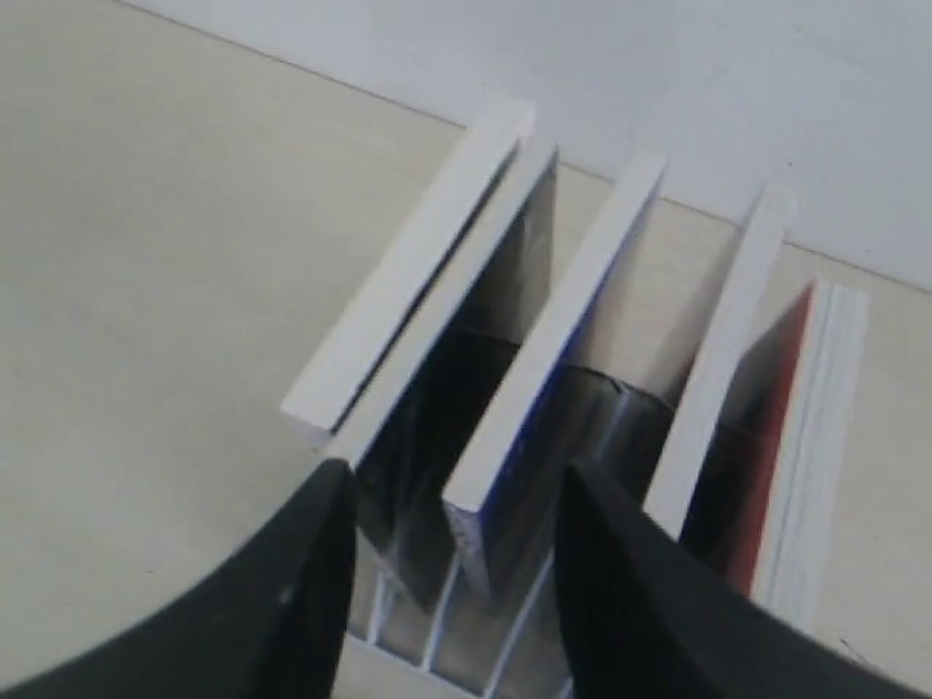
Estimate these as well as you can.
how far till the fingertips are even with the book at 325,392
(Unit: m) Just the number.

0.09

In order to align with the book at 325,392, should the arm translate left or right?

left

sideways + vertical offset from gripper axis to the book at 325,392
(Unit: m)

left: 0.04, down: 0.02

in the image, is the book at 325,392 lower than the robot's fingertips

no

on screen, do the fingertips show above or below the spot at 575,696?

above

